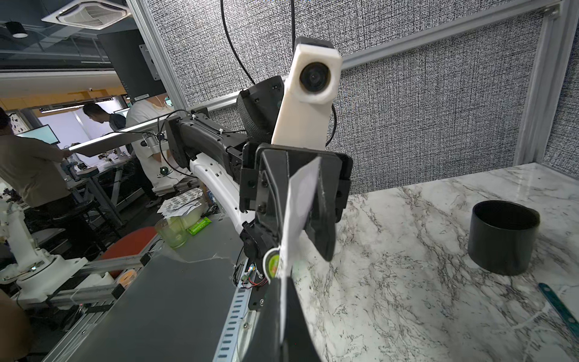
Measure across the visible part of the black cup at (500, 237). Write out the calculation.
Actual size ≈ 12.6 cm
Edge pixels: (492, 271), (509, 202)
Size in pixels = sqrt((509 - 492)^2 + (271 - 202)^2) = 71 px
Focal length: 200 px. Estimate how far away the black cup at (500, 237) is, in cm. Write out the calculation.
Distance from the camera = focal length * actual size / size in pixels = 200 * 12.6 / 71 = 35.5 cm
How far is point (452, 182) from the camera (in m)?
0.631
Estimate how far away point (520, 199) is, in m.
0.507
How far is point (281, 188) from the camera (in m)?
0.145
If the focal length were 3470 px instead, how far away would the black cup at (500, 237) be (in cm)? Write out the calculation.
Distance from the camera = focal length * actual size / size in pixels = 3470 * 12.6 / 71 = 615.8 cm
